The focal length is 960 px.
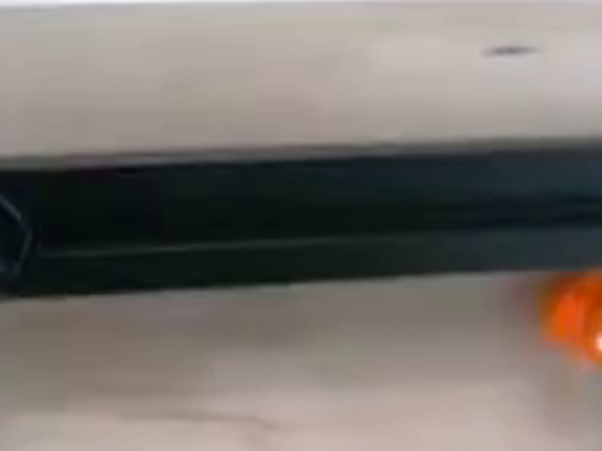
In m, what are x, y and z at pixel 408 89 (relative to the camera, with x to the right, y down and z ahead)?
(0.018, -0.022, 0.165)

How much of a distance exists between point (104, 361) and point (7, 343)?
1.7cm

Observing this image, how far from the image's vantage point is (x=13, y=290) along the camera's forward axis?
140mm

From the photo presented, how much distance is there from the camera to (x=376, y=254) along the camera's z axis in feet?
0.51

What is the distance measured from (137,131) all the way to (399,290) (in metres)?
0.05

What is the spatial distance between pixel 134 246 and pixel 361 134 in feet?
0.14

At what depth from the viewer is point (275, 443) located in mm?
170

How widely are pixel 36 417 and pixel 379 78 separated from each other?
3.21 inches

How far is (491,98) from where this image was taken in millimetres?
168

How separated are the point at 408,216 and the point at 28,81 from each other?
0.06 metres

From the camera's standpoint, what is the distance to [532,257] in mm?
161

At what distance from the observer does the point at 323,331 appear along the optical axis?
6.65 inches

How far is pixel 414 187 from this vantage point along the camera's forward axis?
15.4cm

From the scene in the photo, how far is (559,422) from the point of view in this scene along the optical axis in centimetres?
18.3

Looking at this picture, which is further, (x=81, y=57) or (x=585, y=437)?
(x=585, y=437)

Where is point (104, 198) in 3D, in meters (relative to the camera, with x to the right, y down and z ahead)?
(-0.030, -0.004, 0.143)

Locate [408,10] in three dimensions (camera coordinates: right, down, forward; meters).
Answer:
(0.017, -0.035, 0.163)

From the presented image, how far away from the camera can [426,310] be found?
173 millimetres
